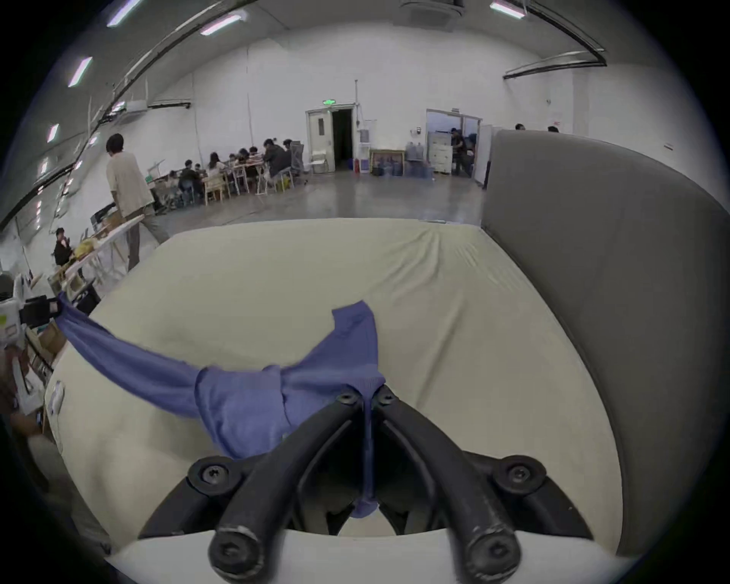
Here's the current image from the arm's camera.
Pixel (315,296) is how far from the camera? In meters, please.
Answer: Around 0.563 meters.
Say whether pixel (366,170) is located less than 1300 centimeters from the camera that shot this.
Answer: yes
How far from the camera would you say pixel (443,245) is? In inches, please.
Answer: It's roughly 31.1 inches from the lens.
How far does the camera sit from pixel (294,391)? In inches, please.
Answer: It's roughly 12.4 inches from the lens.
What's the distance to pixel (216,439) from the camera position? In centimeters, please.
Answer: That's 21.9 centimeters.
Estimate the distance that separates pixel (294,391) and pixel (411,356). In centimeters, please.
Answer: roughly 23.1 centimeters
